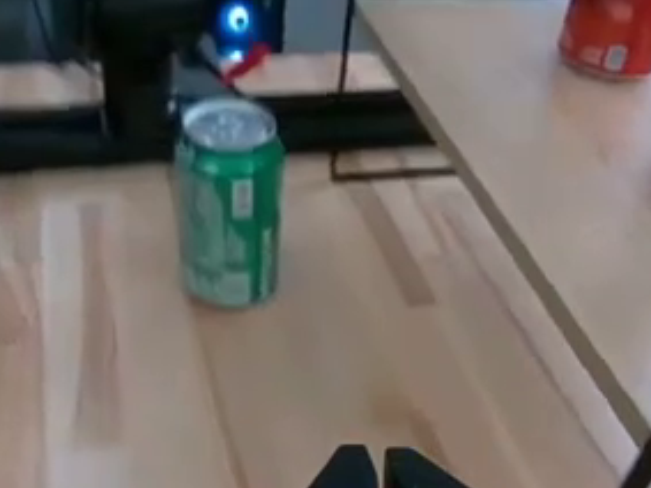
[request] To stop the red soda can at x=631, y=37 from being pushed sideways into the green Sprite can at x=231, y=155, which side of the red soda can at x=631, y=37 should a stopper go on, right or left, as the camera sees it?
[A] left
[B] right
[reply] A
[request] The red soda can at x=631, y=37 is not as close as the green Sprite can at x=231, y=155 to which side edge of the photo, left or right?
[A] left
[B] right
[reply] A
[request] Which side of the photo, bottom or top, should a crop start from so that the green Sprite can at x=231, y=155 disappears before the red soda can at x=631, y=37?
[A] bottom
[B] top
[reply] A
